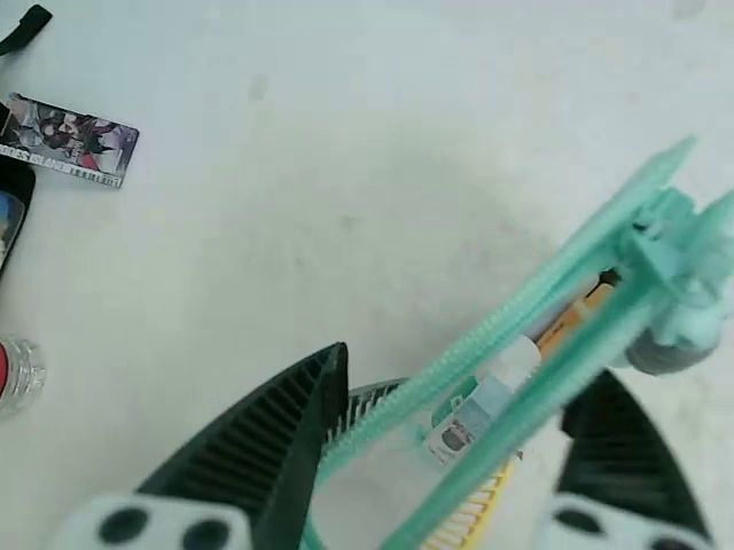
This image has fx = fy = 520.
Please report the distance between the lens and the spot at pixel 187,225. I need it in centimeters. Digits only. 37.2
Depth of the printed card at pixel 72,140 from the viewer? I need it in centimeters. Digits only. 34.4
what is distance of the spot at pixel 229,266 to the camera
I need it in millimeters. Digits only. 367
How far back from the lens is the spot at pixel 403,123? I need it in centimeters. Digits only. 36.1
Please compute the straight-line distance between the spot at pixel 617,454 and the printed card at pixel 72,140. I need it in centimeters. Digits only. 36.3
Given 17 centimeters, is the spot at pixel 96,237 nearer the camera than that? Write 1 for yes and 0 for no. 0
